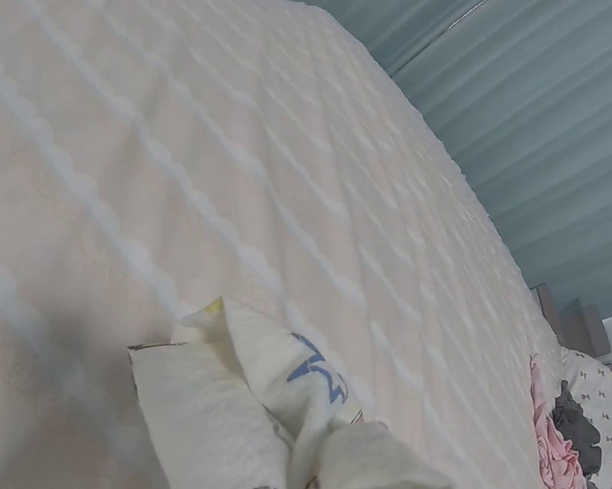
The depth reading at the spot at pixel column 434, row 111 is 126.4 cm.
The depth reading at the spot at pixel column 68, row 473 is 10.3 cm.
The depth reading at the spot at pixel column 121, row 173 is 20.8 cm.
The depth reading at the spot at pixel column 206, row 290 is 21.0 cm.
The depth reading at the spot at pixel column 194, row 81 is 32.0 cm.
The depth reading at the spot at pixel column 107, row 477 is 11.4 cm.
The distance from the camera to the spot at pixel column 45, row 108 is 18.7 cm.
